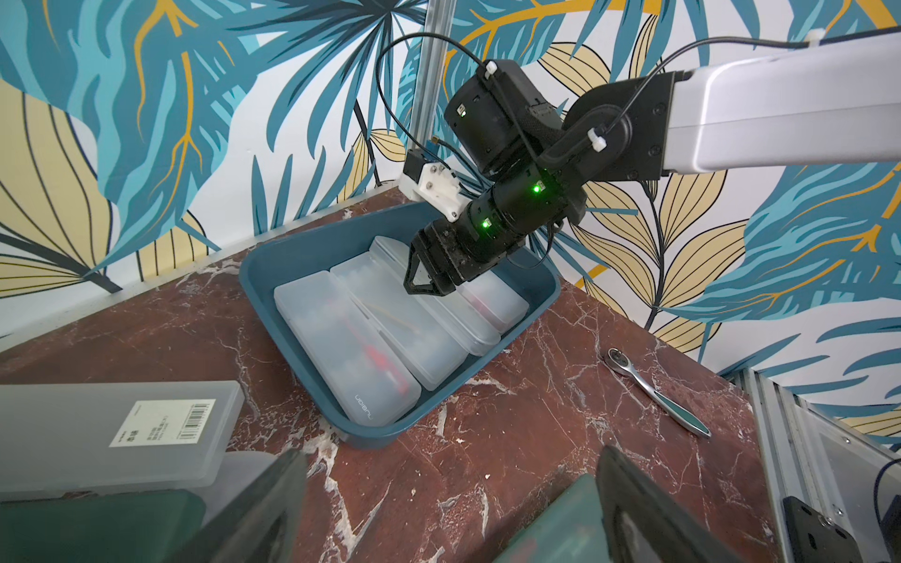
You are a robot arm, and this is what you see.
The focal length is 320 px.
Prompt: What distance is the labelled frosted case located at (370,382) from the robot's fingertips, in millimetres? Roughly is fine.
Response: 244 mm

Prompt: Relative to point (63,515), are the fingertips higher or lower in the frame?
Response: higher

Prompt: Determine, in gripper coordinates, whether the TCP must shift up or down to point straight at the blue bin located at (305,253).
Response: down

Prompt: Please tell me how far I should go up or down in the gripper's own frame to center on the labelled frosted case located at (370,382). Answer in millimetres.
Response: down: 144 mm

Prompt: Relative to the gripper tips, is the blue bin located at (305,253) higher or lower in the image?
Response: higher

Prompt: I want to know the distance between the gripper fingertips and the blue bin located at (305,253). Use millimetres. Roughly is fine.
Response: 351 mm

